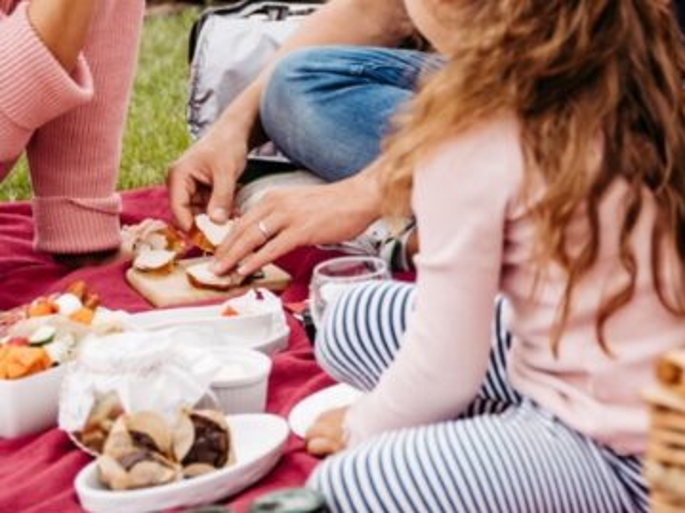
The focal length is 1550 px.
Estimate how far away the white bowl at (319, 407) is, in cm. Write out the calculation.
Edge pixels: (290, 431), (352, 386)
Physical size: about 12.0 cm
Size in the image = sqrt((352 - 290)^2 + (431 - 386)^2) = 77 px
Depth = focal length * physical size / size in the image = 1550 * 12.0 / 77 = 241.6 cm
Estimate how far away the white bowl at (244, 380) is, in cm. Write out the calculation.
Edge pixels: (237, 346), (237, 414)
Physical size: about 10.6 cm
Size in the image = 414 - 346 = 68 px
Depth = focal length * physical size / size in the image = 1550 * 10.6 / 68 = 241.6 cm
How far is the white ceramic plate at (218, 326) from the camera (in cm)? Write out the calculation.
Edge pixels: (130, 315), (288, 337)
Physical size: about 28.0 cm
Size in the image = sqrt((288 - 130)^2 + (337 - 315)^2) = 160 px
Depth = focal length * physical size / size in the image = 1550 * 28.0 / 160 = 271.2 cm
